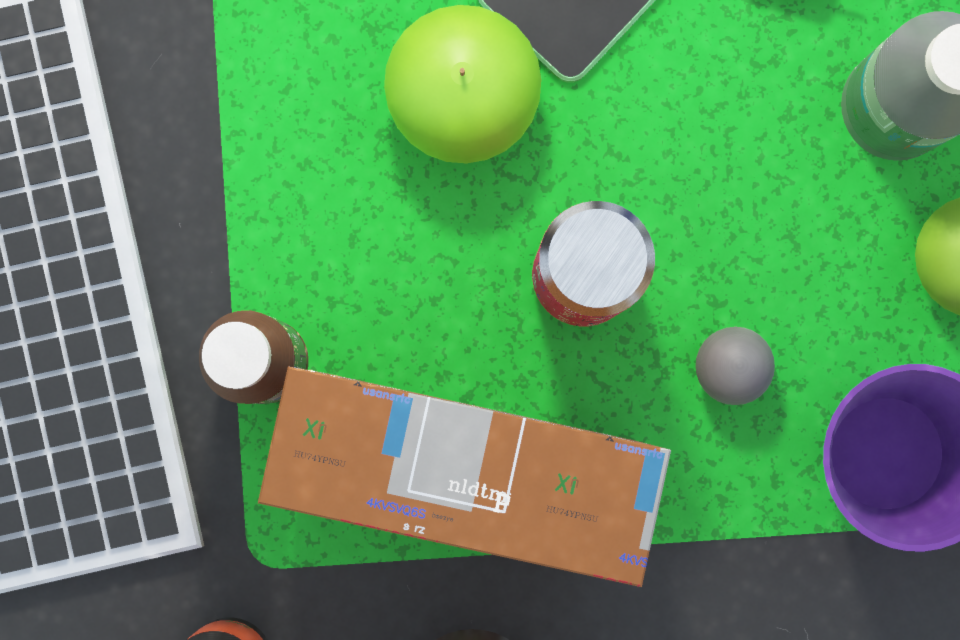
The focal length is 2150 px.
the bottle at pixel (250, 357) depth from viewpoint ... 96.9 cm
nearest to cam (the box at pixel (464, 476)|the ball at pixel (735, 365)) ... The box
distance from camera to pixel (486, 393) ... 110.8 cm
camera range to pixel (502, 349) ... 110.9 cm
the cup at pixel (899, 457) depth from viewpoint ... 110.3 cm
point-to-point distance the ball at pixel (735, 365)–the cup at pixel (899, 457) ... 10.6 cm
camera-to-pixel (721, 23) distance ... 111.6 cm
